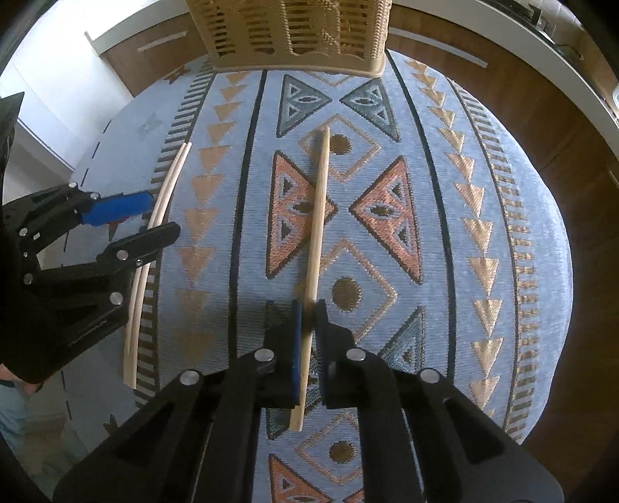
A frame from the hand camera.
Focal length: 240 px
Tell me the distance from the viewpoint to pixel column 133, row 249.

4.3 inches.

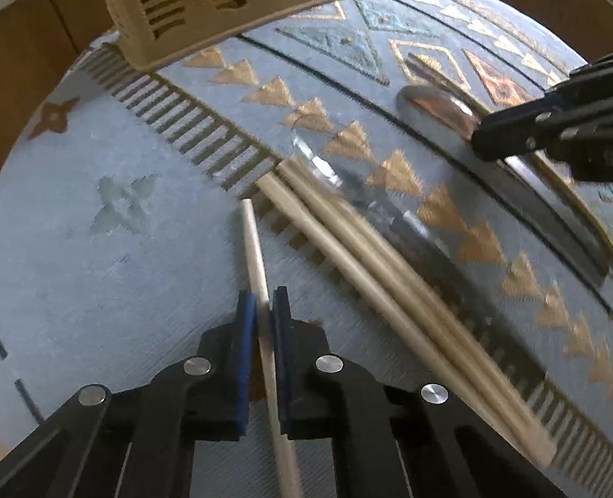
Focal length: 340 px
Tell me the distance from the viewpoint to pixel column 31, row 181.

5.7 inches.

